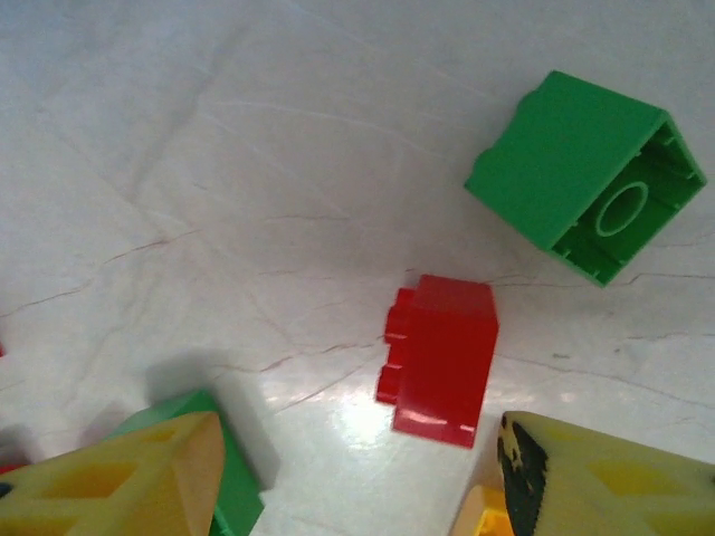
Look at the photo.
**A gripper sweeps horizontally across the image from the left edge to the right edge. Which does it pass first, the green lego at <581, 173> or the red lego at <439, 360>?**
the red lego

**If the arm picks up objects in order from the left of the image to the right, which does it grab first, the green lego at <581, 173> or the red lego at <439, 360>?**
the red lego

